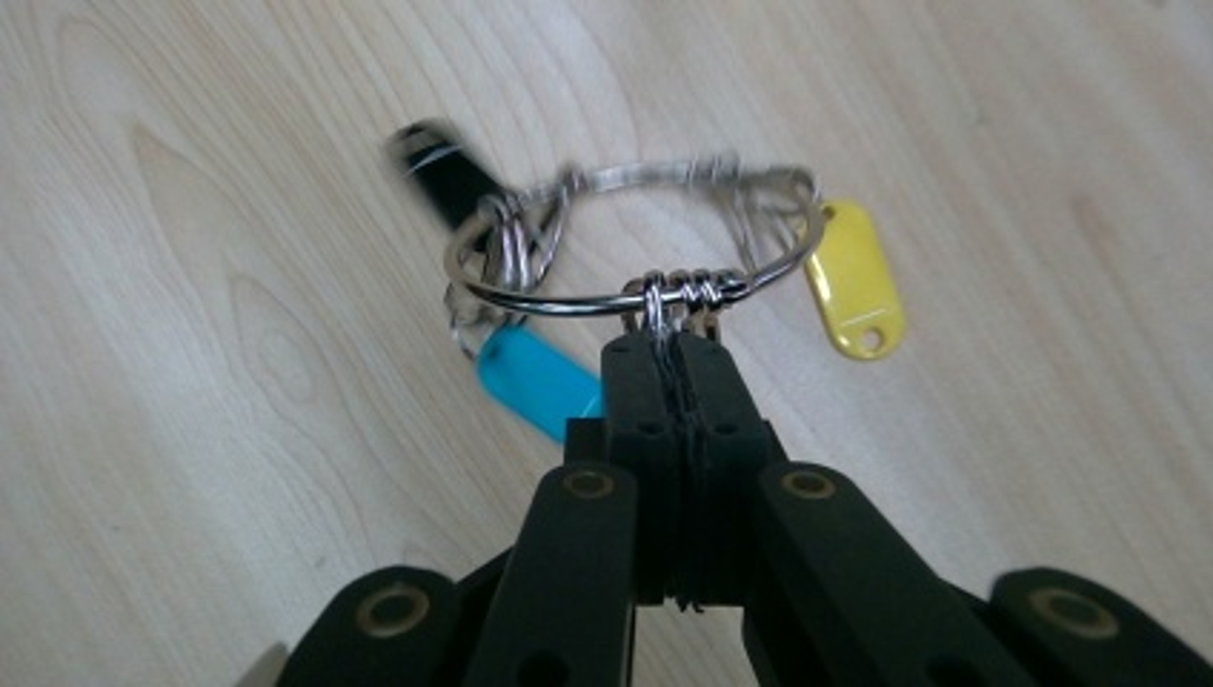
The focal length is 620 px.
Measure the yellow tag at <848, 273> for me, longest side. (Unit: centimetres)

approximately 4.7 cm

Find the true width of the yellow tag at <848, 273>. (Unit: centimetres)

approximately 2.3 cm

The blue tag at <533, 379> — depth in centimetres?

approximately 18.0 cm

distance camera the yellow tag at <848, 273>
(Unit: centimetres)

approximately 18.2 cm

